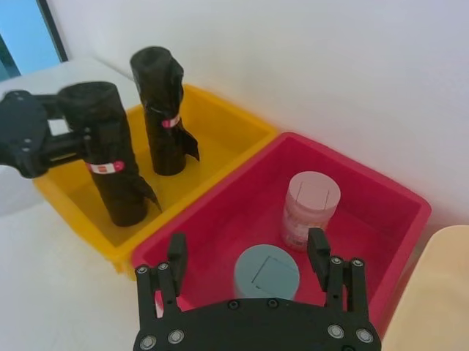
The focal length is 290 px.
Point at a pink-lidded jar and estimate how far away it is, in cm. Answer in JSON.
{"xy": [311, 208], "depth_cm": 26.1}
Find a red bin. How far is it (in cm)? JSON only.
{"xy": [381, 212], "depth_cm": 31.8}
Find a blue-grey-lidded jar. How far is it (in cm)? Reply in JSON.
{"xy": [267, 274], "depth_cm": 21.1}
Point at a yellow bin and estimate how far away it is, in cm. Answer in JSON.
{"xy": [220, 124], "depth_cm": 41.1}
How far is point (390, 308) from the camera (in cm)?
21.3
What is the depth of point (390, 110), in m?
0.279
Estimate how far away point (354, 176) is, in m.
0.319
